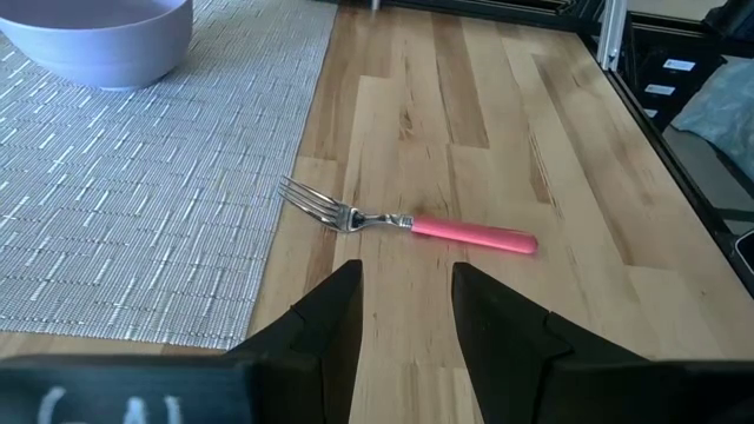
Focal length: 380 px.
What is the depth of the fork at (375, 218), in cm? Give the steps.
Actual size ≈ 19.2 cm
Opposite edges: (284, 198), (529, 254)
Size in the image = sqrt((529 - 284)^2 + (254 - 198)^2) = 251 px
Distance = focal length * actual size / size in the image = 380 * 19.2 / 251 = 29.1 cm
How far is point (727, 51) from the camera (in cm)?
58.1
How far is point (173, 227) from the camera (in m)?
0.27
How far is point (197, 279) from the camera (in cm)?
24.2
